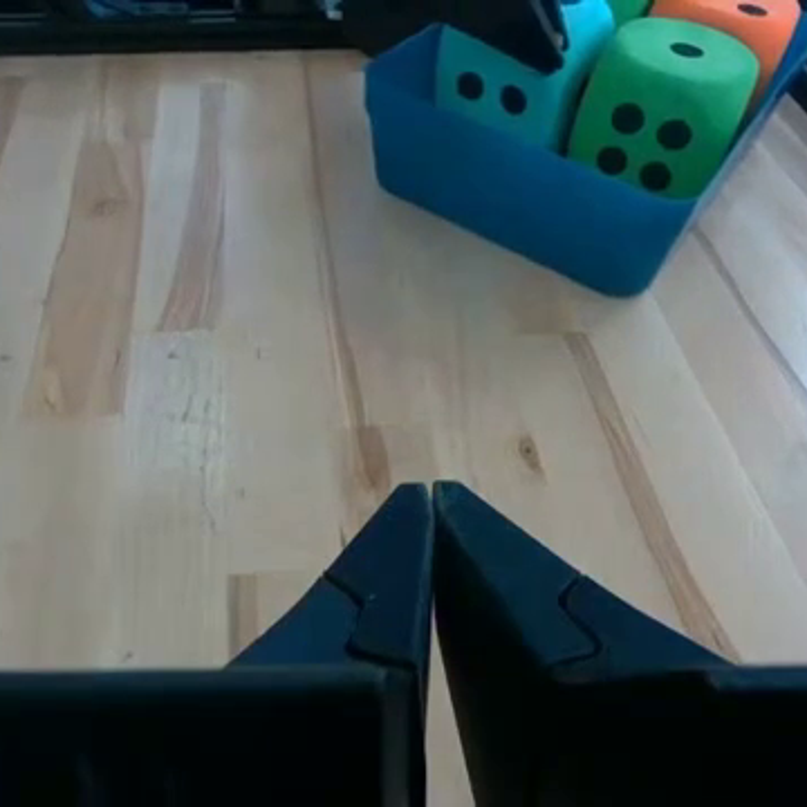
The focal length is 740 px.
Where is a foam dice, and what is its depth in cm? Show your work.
Pixel: (675, 70)
Edge pixels: (593, 75), (735, 131)
Apparent size = √((735 − 593)² + (131 − 75)²) = 153 px
Actual size ≈ 7.6 cm
Distance from the camera = focal length × actual size / apparent size = 740 × 7.6 / 153 = 36.8 cm
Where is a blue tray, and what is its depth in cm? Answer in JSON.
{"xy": [570, 216], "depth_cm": 35.3}
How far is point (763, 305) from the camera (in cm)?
37.9
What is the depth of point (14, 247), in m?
0.381
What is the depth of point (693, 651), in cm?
6.3
